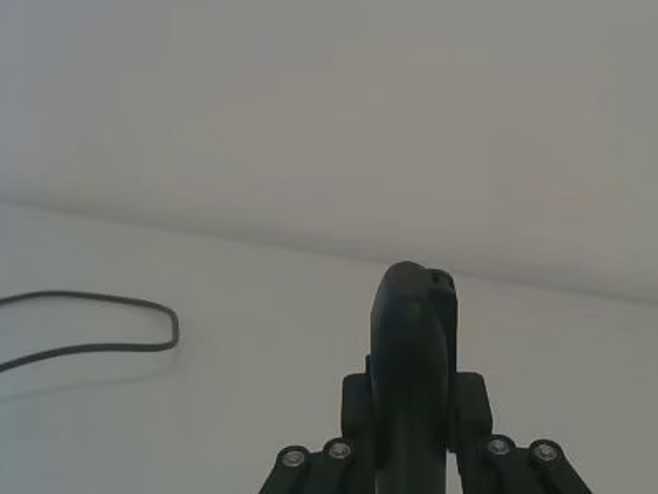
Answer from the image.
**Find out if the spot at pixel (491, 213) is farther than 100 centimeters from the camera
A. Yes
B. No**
B. No

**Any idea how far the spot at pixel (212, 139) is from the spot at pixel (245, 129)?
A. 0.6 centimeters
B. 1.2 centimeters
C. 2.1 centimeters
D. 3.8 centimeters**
D. 3.8 centimeters

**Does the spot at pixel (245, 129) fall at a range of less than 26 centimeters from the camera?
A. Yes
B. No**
B. No

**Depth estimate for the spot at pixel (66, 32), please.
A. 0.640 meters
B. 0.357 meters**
A. 0.640 meters

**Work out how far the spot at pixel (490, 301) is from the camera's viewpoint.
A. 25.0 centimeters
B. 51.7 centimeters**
B. 51.7 centimeters

